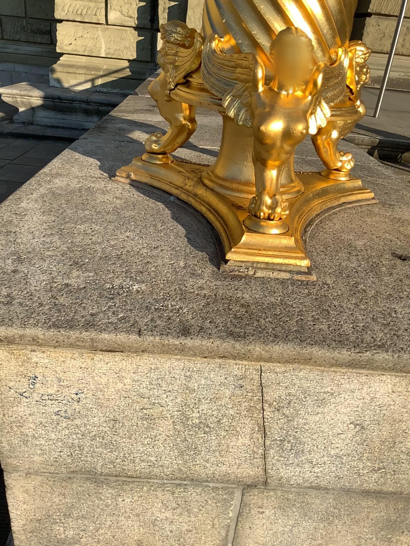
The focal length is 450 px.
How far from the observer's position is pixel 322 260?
1.12 meters

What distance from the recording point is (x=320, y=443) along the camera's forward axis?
1101 millimetres

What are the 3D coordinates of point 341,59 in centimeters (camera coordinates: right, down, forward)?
(39, -58, 127)

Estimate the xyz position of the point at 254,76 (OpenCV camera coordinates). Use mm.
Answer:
(110, -421, 1001)

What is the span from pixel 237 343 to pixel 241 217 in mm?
398

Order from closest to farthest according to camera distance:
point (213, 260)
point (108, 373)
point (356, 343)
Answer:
point (356, 343), point (108, 373), point (213, 260)

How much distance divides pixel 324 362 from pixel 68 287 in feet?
1.72

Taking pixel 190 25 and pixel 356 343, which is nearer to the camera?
pixel 356 343

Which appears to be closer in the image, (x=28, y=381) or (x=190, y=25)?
(x=28, y=381)

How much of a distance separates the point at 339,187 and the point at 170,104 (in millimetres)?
627

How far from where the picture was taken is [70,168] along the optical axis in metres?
1.60

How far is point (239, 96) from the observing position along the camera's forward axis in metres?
1.06

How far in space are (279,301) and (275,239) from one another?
0.54ft

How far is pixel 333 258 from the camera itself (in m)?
1.13

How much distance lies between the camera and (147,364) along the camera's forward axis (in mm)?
991

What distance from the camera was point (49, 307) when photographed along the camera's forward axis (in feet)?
2.78

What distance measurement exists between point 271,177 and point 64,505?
3.32ft

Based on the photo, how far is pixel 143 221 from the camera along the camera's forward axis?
1.23 metres

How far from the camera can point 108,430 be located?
3.55ft

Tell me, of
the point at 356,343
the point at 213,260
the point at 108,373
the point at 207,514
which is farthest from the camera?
the point at 207,514

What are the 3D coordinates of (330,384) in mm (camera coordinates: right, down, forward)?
(285, 263, 1017)

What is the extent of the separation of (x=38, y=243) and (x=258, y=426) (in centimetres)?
68

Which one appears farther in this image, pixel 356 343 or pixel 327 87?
pixel 327 87
